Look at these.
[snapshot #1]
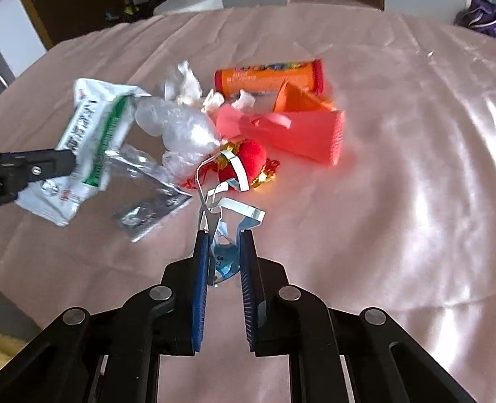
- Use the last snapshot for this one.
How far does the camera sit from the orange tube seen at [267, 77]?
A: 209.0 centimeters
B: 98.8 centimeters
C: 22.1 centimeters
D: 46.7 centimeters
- C
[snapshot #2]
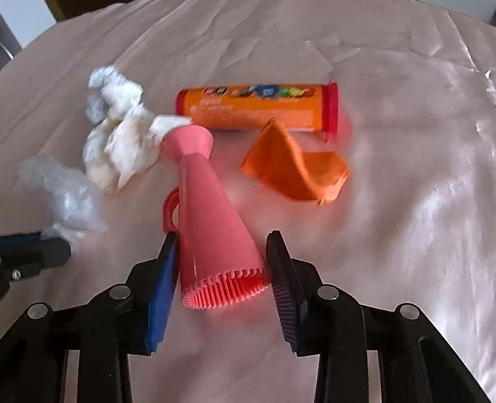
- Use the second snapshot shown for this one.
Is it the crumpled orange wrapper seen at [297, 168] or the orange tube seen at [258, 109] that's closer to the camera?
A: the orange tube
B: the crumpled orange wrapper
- B
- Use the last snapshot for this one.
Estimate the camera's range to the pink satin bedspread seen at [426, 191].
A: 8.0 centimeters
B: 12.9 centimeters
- B
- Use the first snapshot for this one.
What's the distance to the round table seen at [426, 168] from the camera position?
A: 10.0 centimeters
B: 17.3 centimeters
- B
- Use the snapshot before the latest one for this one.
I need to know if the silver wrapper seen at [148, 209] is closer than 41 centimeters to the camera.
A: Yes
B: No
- A
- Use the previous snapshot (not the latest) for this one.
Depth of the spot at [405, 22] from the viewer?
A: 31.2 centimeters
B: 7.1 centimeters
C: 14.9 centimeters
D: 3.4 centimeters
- A
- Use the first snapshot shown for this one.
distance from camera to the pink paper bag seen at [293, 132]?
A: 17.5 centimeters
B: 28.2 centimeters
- A
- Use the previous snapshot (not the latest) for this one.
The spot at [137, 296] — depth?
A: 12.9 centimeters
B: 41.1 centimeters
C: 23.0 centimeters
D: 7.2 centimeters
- D
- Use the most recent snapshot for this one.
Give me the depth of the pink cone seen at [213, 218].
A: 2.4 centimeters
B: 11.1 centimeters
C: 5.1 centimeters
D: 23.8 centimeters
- B
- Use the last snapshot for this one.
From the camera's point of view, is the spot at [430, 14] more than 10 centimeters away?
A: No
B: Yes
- B
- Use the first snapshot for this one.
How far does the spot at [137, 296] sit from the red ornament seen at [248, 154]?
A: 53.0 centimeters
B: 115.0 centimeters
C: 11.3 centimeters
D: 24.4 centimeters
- C
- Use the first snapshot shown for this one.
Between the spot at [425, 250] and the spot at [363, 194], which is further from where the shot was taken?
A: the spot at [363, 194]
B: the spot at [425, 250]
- A
